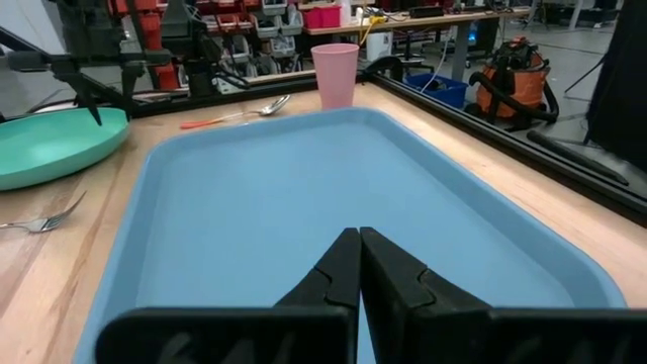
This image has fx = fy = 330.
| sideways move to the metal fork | Left 319 mm |
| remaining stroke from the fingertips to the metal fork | 220 mm |
